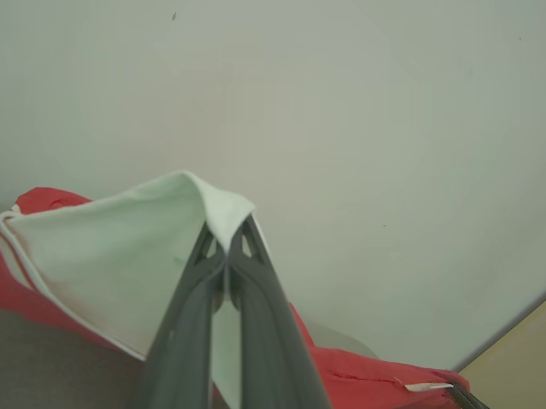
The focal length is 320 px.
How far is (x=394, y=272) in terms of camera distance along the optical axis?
799 millimetres

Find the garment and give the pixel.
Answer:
[90,253]

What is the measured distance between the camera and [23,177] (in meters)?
0.401

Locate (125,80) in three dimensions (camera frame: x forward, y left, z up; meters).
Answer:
(0.412, 0.199, 0.170)

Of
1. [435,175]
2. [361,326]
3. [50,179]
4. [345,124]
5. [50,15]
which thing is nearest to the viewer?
[50,15]

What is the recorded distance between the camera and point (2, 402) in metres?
0.160

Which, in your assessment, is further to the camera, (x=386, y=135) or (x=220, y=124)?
(x=386, y=135)

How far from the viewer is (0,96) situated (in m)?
0.355

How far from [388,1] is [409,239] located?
0.471 meters

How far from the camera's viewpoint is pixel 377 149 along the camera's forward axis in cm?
63.6

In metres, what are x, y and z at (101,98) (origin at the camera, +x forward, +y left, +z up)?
(0.408, 0.233, 0.146)

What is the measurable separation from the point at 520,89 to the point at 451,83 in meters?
0.147

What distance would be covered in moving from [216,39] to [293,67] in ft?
0.416

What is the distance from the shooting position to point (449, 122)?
65.9 cm

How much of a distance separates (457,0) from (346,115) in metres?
0.228

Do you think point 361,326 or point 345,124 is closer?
point 345,124

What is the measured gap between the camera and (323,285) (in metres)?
0.738

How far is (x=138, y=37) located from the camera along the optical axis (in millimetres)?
398
